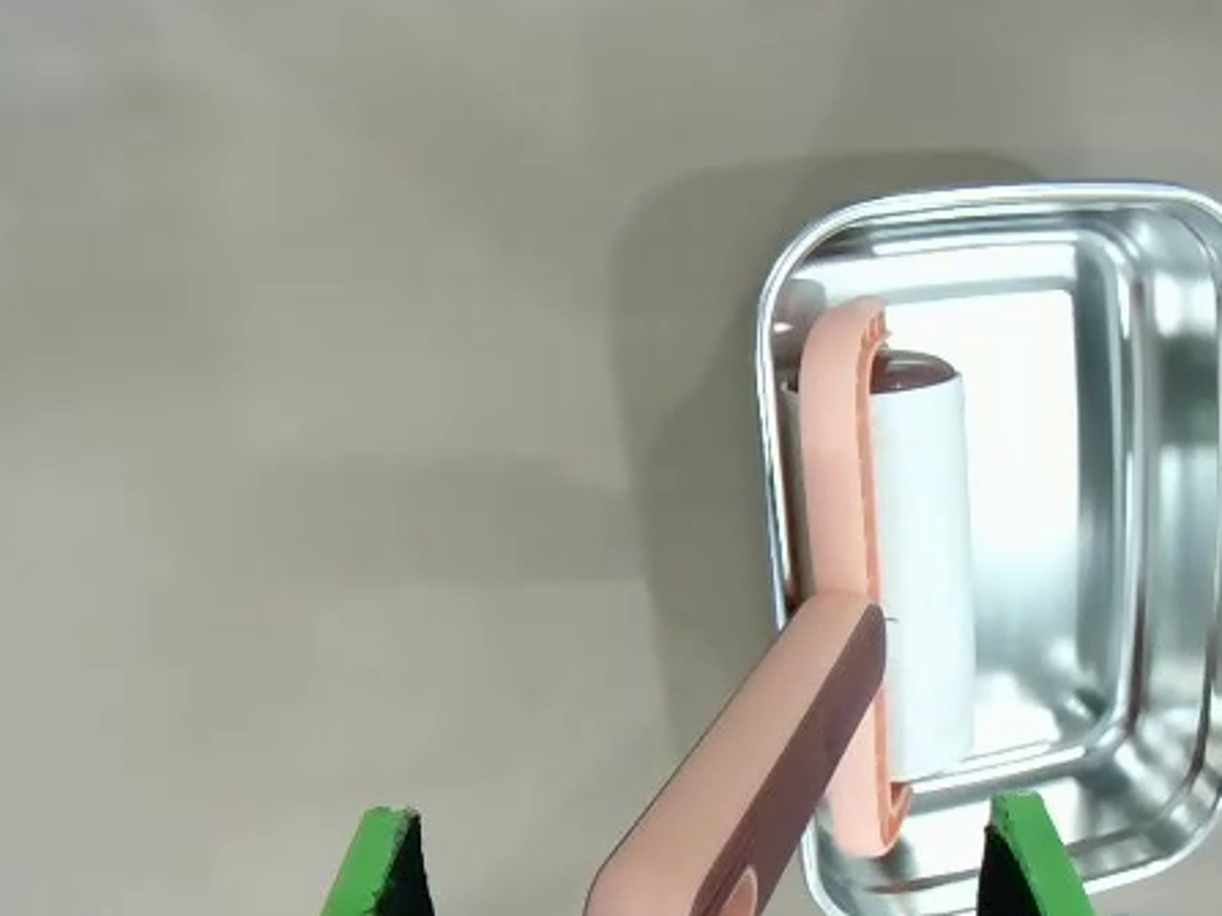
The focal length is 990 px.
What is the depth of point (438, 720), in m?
0.276
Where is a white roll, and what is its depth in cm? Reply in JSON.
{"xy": [919, 468], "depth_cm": 21.7}
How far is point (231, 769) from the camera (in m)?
0.274
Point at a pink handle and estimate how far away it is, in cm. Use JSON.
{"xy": [676, 898], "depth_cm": 13.3}
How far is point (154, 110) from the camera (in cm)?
21.5
